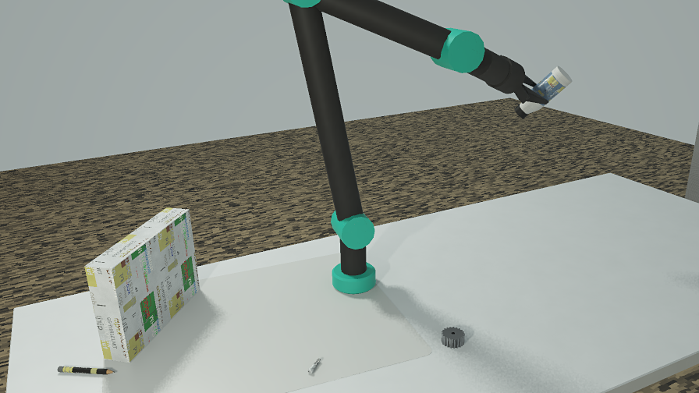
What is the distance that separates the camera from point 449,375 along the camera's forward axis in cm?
97.6

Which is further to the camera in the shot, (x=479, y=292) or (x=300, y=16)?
(x=479, y=292)

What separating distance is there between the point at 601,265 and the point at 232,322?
80.8 centimetres

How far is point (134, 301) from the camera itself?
103.2cm

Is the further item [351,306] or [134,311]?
[351,306]

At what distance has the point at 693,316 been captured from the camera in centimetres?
111.7

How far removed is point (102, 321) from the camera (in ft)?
3.32

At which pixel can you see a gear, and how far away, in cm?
[452, 337], 104.5 cm

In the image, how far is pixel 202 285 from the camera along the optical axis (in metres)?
1.28

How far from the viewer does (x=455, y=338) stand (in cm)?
104.0

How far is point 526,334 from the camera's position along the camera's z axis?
1.08 m

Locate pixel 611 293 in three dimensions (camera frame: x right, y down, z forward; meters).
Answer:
(0.531, 0.197, 1.201)

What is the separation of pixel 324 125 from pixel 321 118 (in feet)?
0.05

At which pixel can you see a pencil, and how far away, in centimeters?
[84, 370], 100.3 centimeters

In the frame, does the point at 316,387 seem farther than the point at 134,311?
No

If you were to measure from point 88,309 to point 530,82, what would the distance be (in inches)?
40.36

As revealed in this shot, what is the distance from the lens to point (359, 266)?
122.4 centimetres

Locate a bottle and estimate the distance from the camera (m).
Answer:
(545, 90), 1.223 m

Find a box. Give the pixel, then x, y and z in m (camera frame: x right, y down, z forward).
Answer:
[143, 283], at (-0.367, 0.155, 1.054)

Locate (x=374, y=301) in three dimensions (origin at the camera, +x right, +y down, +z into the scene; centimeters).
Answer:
(5.1, 21.2, 119.8)
